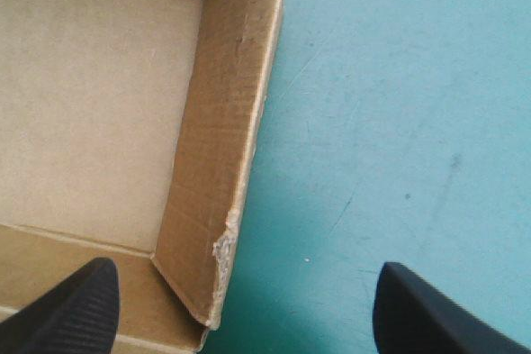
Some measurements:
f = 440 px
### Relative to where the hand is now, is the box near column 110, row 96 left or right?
Left.

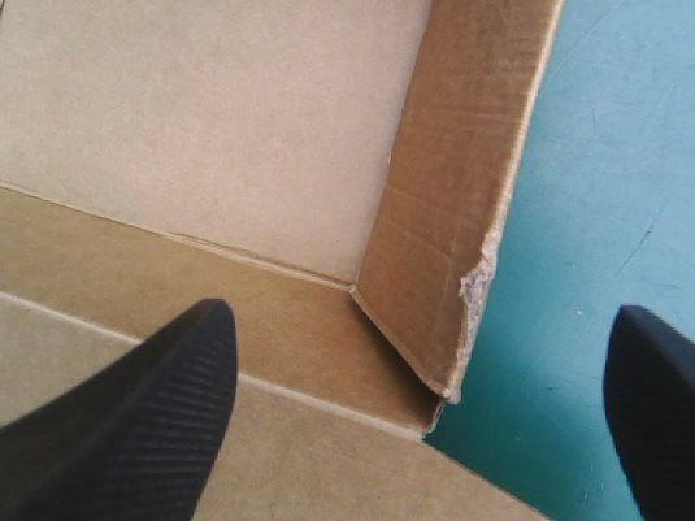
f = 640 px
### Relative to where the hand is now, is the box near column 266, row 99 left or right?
Left.

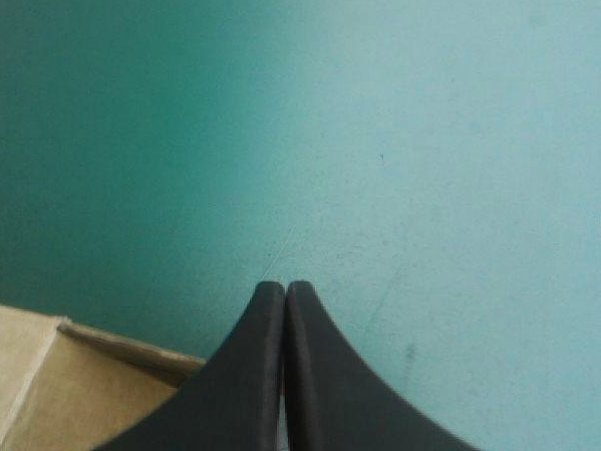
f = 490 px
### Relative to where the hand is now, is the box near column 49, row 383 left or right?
Left.

